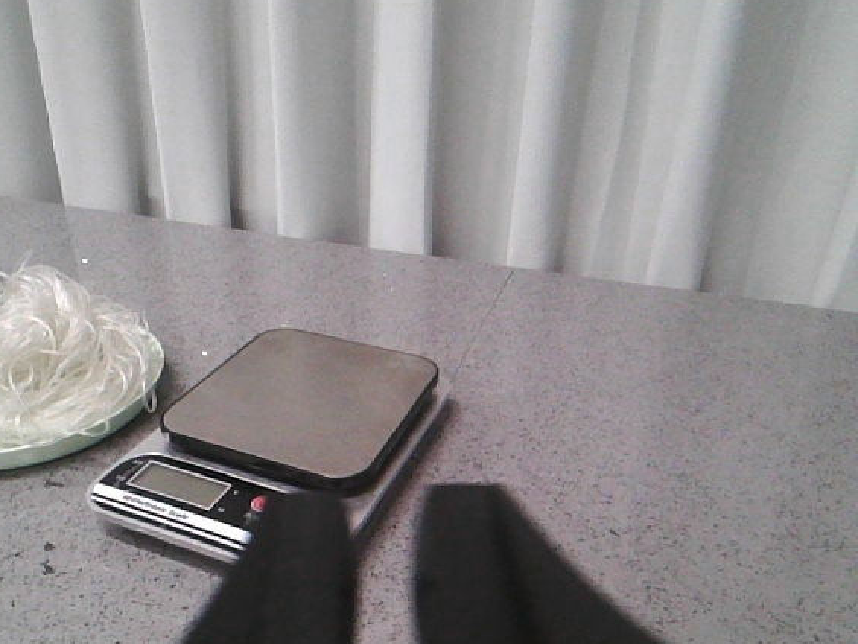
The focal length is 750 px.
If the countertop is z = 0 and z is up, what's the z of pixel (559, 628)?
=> Its height is 22.5cm.
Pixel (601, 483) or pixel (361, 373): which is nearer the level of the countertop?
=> Pixel (601, 483) is lower.
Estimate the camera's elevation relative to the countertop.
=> It's 28.8cm up.
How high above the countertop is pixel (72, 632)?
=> It's 0.0cm up.
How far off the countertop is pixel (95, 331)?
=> Its height is 5.9cm.
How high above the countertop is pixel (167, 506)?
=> It's 2.1cm up.
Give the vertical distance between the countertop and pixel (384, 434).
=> Its height is 3.7cm.
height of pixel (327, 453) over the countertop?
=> Its height is 3.6cm.
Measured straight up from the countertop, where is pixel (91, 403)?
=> It's 3.2cm up.
